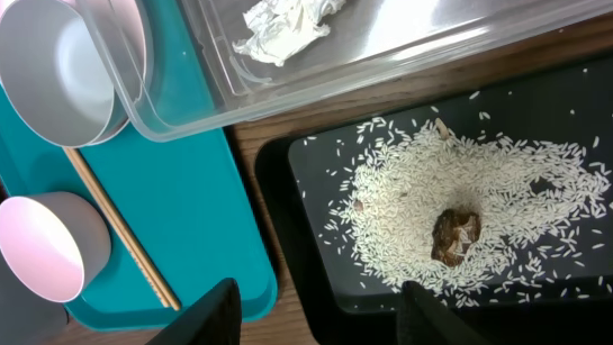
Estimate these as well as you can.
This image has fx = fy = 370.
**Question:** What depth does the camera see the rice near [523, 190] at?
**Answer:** around 24.8 centimetres

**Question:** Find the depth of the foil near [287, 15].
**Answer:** around 23.8 centimetres

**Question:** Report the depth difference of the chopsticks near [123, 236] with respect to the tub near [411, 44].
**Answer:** around 14.8 centimetres

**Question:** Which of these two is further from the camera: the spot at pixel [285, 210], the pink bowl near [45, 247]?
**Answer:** the pink bowl near [45, 247]

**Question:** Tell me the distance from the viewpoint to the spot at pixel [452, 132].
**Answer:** around 25.3 centimetres

